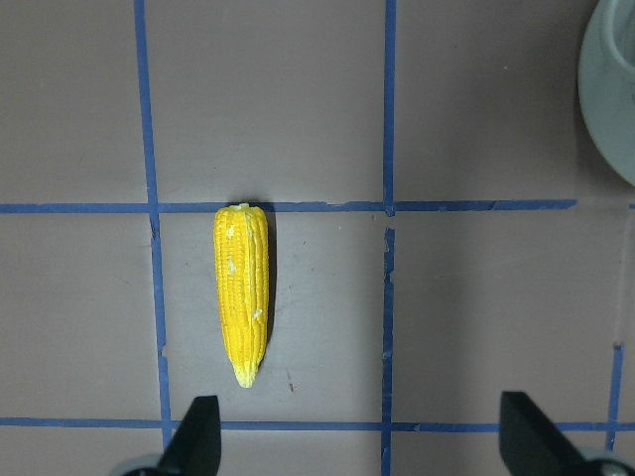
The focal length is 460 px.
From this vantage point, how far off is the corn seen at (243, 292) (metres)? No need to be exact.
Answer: 0.43m.
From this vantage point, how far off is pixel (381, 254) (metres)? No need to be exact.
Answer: 0.47m.
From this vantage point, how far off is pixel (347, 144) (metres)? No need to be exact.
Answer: 0.45m.
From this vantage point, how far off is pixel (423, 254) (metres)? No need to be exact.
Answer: 0.47m.
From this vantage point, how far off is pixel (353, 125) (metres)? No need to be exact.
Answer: 0.45m.
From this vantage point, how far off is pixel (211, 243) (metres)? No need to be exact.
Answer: 0.47m.
